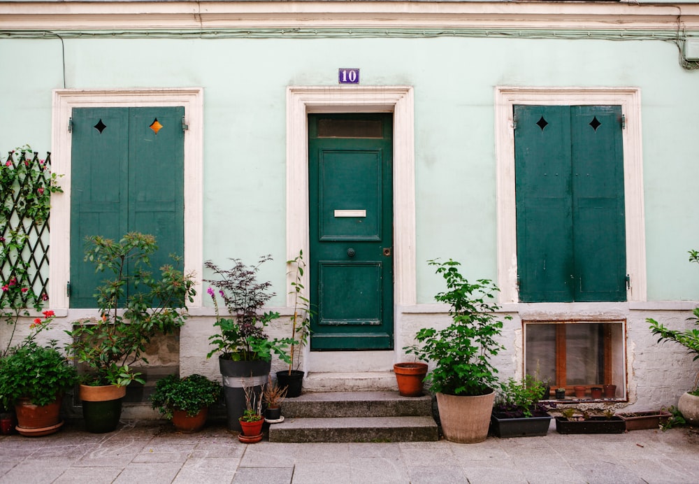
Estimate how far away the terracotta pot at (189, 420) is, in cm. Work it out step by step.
Edges: (171, 420), (207, 417)
Physical size: about 32.3 cm
Size in pixels = sqrt((207 - 171)^2 + (420 - 417)^2) = 36 px
Focal length: about 550 px
Depth = focal length * physical size / size in pixels = 550 * 32.3 / 36 = 493.5 cm
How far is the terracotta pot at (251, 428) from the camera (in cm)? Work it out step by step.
Edges: (239, 422), (263, 422)
Physical size: about 20.9 cm
Size in pixels = 263 - 239 = 24 px
Depth = focal length * physical size / size in pixels = 550 * 20.9 / 24 = 479.0 cm
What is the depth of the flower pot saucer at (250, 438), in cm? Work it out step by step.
Edges: (238, 439), (262, 438)
Physical size: about 20.9 cm
Size in pixels = sqrt((262 - 238)^2 + (439 - 438)^2) = 24 px
Depth = focal length * physical size / size in pixels = 550 * 20.9 / 24 = 479.0 cm
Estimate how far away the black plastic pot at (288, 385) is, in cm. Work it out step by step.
Edges: (289, 370), (289, 398)
Physical size: about 26.2 cm
Size in pixels = 398 - 370 = 28 px
Depth = focal length * physical size / size in pixels = 550 * 26.2 / 28 = 514.6 cm
